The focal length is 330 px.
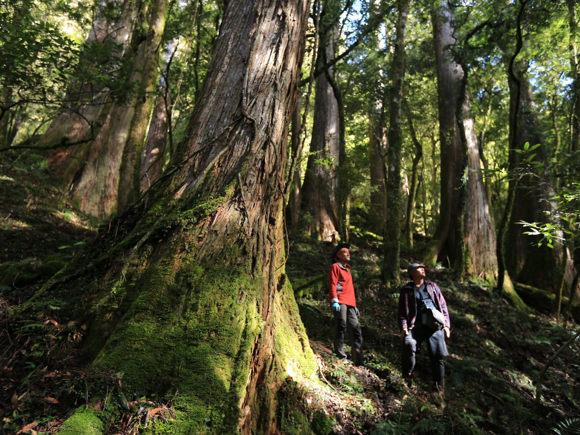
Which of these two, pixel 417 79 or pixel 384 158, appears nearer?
pixel 384 158

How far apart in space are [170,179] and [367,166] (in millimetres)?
9027

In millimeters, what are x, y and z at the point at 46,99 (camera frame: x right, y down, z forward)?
(-3446, -1667, 4787)

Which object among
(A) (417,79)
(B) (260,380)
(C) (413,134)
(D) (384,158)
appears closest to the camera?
(B) (260,380)

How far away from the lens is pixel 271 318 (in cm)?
342

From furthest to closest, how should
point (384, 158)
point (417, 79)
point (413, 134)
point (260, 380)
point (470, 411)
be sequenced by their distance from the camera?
point (417, 79) > point (413, 134) > point (384, 158) > point (470, 411) > point (260, 380)

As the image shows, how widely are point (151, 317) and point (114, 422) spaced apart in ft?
2.52

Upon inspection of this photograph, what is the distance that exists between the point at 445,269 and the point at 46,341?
9.51 m

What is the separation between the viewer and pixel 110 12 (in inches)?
402

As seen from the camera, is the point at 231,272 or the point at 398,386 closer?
the point at 231,272

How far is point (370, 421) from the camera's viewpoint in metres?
3.68

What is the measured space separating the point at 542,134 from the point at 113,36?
14431 mm

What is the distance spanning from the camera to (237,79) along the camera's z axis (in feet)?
12.4

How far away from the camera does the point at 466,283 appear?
9.16 meters

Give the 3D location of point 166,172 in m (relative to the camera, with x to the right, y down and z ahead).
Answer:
(-1.33, -0.49, 3.64)

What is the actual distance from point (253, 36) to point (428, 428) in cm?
484

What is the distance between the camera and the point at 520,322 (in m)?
7.77

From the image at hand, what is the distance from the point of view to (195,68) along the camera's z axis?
6.76 meters

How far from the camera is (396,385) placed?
465 centimetres

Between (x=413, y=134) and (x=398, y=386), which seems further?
(x=413, y=134)

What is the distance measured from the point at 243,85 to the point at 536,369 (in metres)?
7.07

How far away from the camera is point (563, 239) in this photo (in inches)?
160

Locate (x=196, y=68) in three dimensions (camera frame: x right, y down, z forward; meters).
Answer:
(-1.90, -3.04, 6.82)
